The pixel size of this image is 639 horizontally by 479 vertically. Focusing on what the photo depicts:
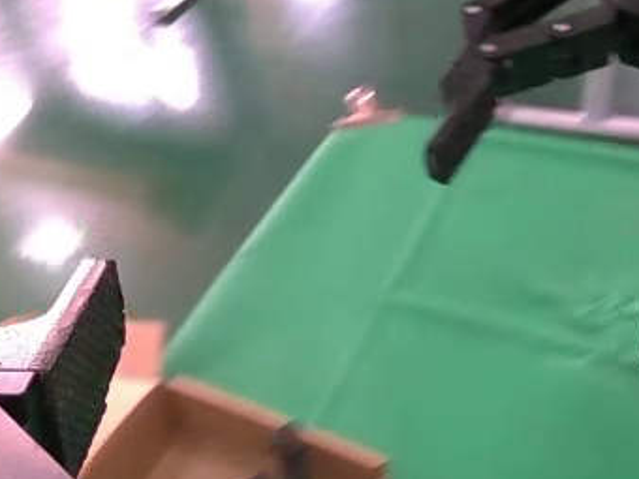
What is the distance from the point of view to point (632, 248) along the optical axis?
0.740 m

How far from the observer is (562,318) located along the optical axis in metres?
0.684

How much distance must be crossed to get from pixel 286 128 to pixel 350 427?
1.980 meters

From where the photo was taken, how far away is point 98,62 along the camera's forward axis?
2.975m

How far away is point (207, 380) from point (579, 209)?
1.287 ft

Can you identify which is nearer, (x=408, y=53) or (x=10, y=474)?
(x=10, y=474)

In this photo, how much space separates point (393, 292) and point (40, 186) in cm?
191.5

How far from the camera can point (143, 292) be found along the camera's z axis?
202.6 centimetres

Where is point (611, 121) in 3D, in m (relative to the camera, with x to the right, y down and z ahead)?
(0.789, -0.320, 2.194)

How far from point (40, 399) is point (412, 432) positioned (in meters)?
0.517

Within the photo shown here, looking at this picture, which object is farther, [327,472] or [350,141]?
[350,141]

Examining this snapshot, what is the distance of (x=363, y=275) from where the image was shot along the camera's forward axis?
745 millimetres

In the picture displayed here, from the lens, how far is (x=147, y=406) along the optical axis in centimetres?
59.9

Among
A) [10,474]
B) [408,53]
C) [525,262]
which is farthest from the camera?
[408,53]

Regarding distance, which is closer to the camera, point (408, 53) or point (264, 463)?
point (264, 463)

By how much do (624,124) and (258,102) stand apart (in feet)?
3.726

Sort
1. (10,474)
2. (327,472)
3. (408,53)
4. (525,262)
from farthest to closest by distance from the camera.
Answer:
1. (408,53)
2. (525,262)
3. (327,472)
4. (10,474)

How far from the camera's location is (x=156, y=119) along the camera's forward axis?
2.637 m

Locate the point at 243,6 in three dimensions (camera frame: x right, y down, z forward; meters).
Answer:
(-0.300, -0.920, 3.239)

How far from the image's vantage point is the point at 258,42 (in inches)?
117.52

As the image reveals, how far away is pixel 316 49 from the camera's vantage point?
289.7cm

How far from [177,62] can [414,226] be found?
2.297m

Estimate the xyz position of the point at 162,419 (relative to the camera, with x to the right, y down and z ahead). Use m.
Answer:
(-0.117, 0.135, 0.611)
